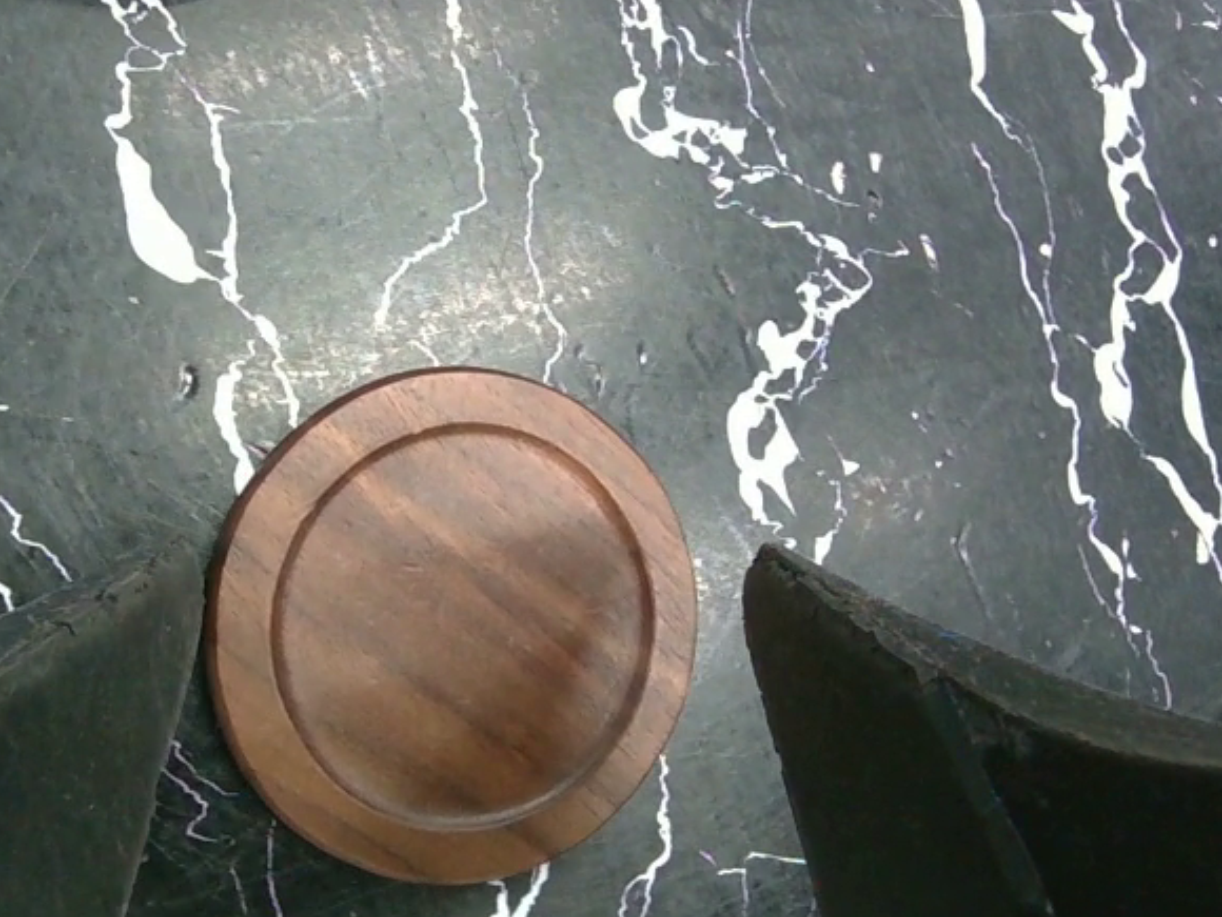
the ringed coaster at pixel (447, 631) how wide 8.8 cm
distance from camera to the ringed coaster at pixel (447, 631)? 15.8 cm
